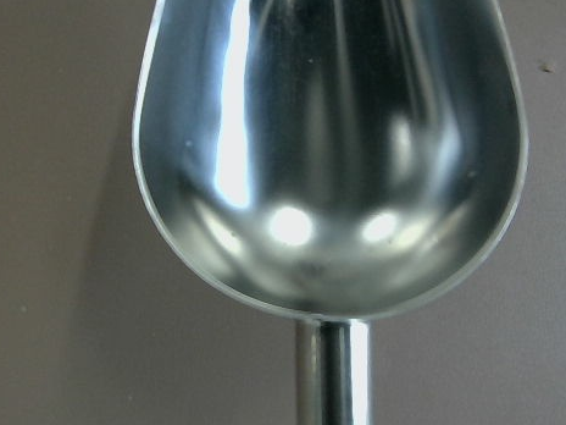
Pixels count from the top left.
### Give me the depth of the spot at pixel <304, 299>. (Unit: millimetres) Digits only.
123

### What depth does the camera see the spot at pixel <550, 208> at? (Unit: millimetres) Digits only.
246

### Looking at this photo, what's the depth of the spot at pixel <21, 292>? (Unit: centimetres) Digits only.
22.7

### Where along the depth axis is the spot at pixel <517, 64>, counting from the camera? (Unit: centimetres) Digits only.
24.9

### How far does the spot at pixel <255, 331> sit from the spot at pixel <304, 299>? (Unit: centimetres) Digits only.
11.5

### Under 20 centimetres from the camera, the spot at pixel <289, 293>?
yes

